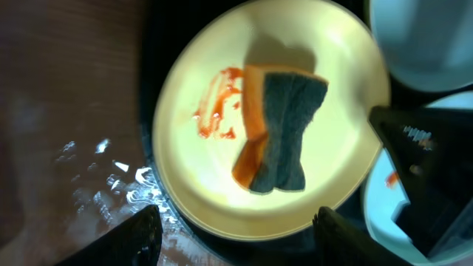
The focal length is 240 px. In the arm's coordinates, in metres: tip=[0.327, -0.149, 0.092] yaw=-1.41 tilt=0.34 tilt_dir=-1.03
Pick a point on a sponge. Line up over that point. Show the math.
Sponge: at (284, 91)
Going straight down, the gripper lands at: (198, 140)
Offset right in the image ≈ 0.050 m
Offset up in the image ≈ 0.039 m
Image right, in the arm's axes = (cos(yaw), sin(yaw)) = (cos(-1.41), sin(-1.41)) = (0.160, -0.987)
Image up, in the arm's axes = (-sin(yaw), cos(yaw)) = (0.987, 0.160)
Move = offset right * image right + offset up * image up = 0.050 * (0.160, -0.987) + 0.039 * (0.987, 0.160) = (0.046, -0.043) m
Target = tip + move = (0.327, -0.149) + (0.046, -0.043) = (0.373, -0.192) m
Distance to move = sqrt(0.046^2 + (-0.043)^2) = 0.063 m
Lined up already (within 0.02 m)? 0.063 >= 0.02, so no
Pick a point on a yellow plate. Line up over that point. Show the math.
Yellow plate: at (301, 33)
Going straight down, the gripper lands at: (198, 140)
Offset right in the image ≈ 0.075 m
Offset up in the image ≈ 0.075 m
Image right, in the arm's axes = (cos(yaw), sin(yaw)) = (cos(-1.41), sin(-1.41)) = (0.160, -0.987)
Image up, in the arm's axes = (-sin(yaw), cos(yaw)) = (0.987, 0.160)
Move = offset right * image right + offset up * image up = 0.075 * (0.160, -0.987) + 0.075 * (0.987, 0.160) = (0.086, -0.062) m
Target = tip + move = (0.327, -0.149) + (0.086, -0.062) = (0.413, -0.211) m
Distance to move = sqrt(0.086^2 + (-0.062)^2) = 0.106 m
Lined up already (within 0.02 m)? 0.106 >= 0.02, so no
